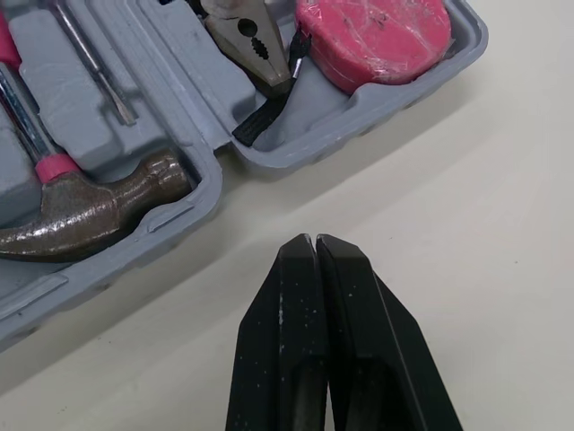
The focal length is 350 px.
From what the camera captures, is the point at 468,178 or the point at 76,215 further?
the point at 468,178

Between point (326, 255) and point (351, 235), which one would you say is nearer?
point (326, 255)

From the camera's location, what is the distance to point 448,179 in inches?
5.39

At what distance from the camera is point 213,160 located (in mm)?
115

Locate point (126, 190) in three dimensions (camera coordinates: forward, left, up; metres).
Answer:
(0.111, 0.051, 0.009)

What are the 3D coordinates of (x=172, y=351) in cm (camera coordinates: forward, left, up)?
(11.2, 3.7, -4.2)

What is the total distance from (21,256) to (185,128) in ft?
0.203

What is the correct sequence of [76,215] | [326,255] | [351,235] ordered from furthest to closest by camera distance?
[351,235], [76,215], [326,255]

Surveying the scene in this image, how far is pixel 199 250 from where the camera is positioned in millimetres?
120

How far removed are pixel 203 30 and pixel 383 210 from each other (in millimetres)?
96

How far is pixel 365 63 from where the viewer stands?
0.417ft

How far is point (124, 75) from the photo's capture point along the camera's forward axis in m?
0.124

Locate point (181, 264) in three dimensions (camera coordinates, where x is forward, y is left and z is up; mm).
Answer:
(119, 36, -15)

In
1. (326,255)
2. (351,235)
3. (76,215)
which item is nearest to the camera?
(326,255)

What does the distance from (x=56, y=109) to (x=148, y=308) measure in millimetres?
75

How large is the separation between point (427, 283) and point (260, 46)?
0.107m

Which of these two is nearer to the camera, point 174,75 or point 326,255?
point 326,255

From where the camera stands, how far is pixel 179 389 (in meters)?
0.110

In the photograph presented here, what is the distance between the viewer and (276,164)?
0.114m

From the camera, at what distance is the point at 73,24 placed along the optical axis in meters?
0.131

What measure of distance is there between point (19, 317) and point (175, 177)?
0.058 metres

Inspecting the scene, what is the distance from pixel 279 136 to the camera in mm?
129

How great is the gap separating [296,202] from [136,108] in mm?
66
